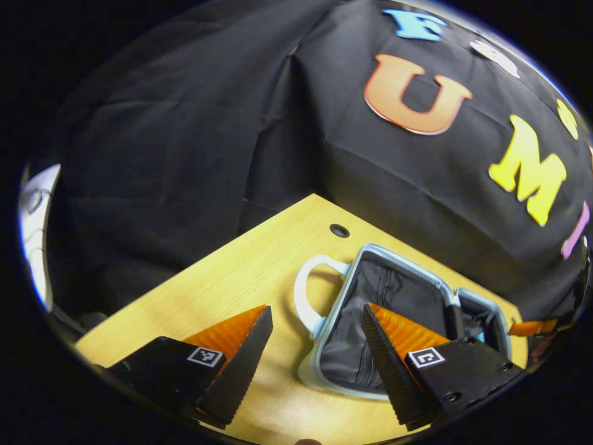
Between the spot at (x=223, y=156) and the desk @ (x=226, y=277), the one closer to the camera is the desk @ (x=226, y=277).
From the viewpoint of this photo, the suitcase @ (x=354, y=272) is 254 millimetres away.
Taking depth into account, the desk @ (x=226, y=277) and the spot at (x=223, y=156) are 437 millimetres apart.
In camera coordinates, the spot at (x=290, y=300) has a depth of 248 millimetres.
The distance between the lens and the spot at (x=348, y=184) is 545 millimetres.
